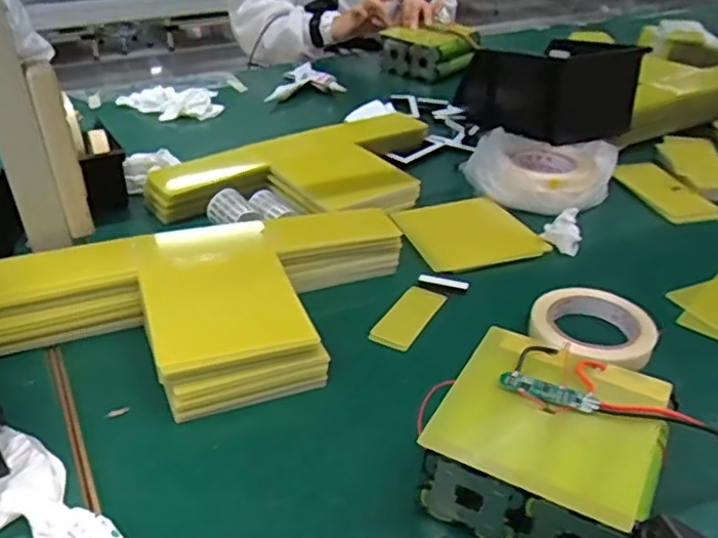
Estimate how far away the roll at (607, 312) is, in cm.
62.7
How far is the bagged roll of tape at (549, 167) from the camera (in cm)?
87.0
